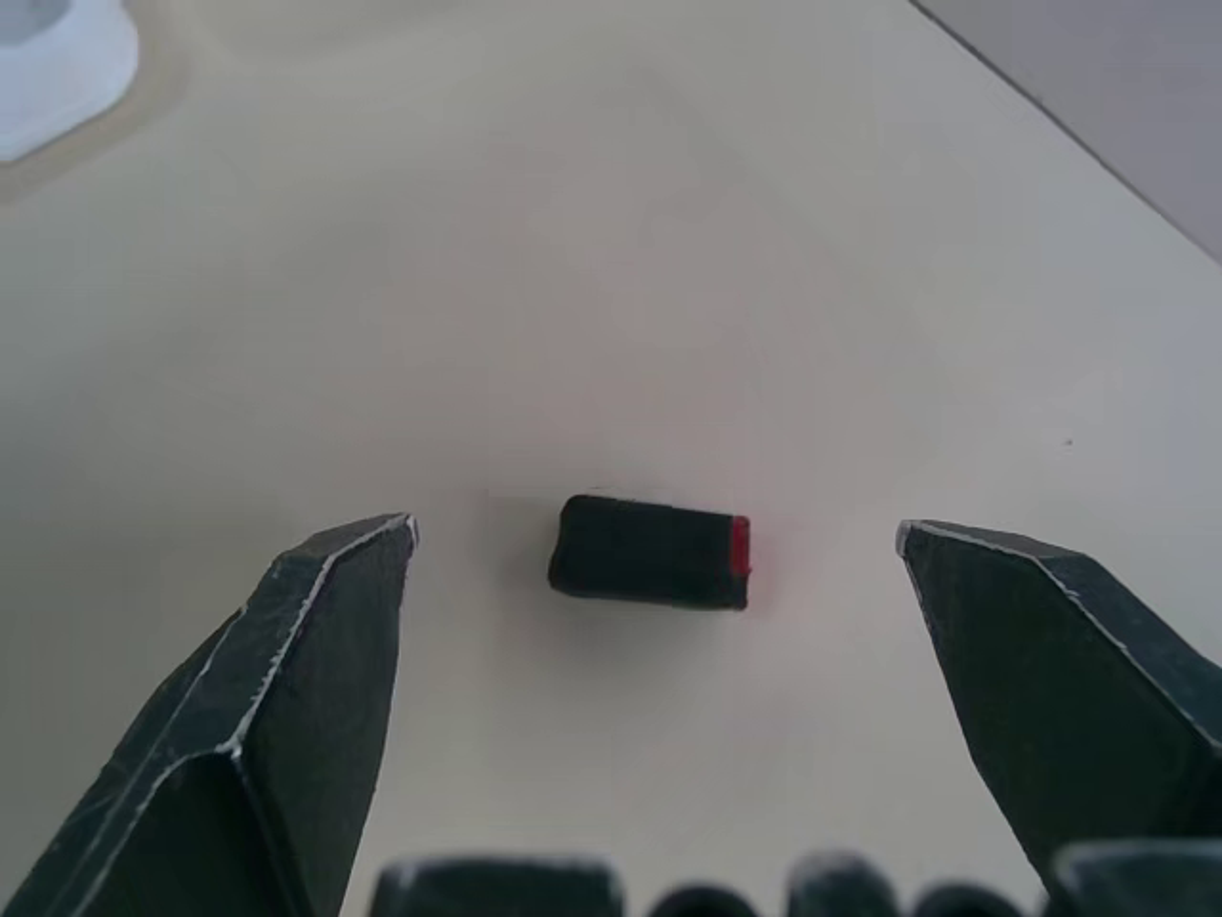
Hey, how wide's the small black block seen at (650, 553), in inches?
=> 0.7 in
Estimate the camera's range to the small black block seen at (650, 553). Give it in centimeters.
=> 12.5 cm
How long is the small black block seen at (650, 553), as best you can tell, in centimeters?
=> 3.2 cm
